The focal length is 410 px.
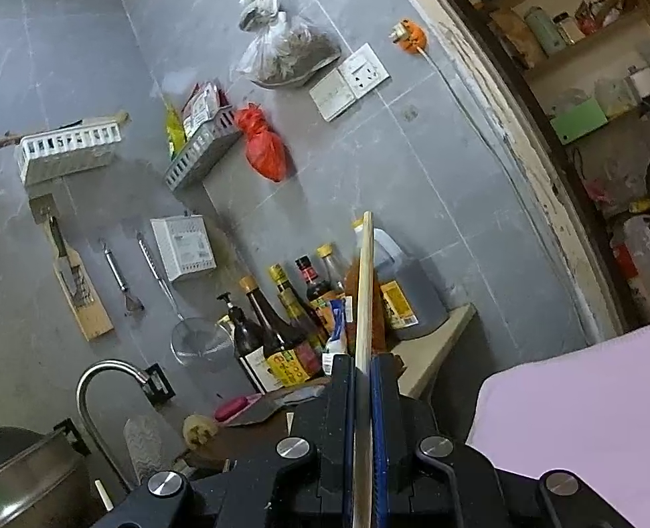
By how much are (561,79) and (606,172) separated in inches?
19.94

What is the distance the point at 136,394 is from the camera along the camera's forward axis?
790 millimetres

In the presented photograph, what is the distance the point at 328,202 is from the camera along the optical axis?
90.1 cm

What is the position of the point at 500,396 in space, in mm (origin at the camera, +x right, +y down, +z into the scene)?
(178, 137, 380)

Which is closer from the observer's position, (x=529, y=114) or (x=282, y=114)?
(x=529, y=114)

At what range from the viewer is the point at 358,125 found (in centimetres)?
79.7

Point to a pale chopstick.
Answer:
(365,290)

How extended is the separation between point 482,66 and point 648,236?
1148 mm

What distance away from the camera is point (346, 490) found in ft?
0.240

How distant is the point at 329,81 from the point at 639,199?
1.446m

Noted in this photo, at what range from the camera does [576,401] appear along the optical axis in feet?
0.986

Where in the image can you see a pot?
[11,485]

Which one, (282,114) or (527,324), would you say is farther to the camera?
(282,114)

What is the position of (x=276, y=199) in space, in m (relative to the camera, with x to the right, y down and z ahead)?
(-0.119, -0.155, 0.986)

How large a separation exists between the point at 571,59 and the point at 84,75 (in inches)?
78.54

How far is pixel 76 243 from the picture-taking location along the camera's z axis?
814mm

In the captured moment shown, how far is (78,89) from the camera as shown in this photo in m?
0.931

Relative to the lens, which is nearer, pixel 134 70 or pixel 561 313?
pixel 561 313

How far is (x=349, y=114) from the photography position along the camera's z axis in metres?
0.800
